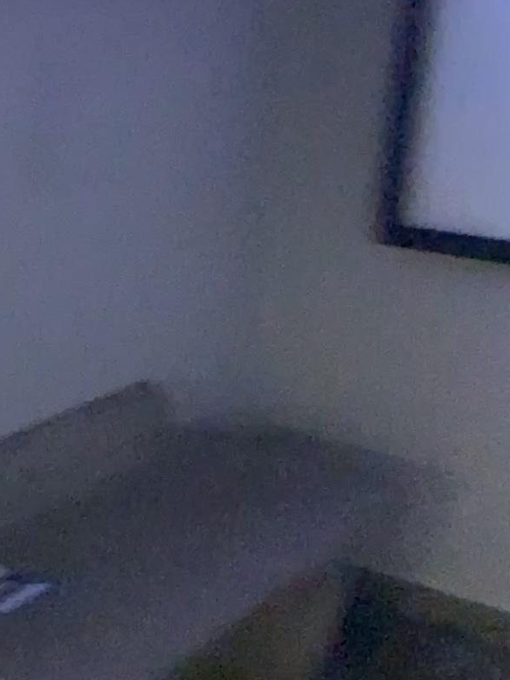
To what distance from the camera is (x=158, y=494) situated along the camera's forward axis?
268 cm

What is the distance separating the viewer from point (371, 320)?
3145mm

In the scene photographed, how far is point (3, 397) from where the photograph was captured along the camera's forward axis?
2567mm

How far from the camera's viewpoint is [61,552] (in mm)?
2385

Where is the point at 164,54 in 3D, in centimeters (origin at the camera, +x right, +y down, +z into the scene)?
(-19, -59, 284)

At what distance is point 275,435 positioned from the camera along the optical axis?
3254 millimetres

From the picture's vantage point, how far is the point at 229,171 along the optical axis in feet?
10.3

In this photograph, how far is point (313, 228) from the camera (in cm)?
316

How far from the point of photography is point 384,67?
9.84 feet

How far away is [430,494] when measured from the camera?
3.17m
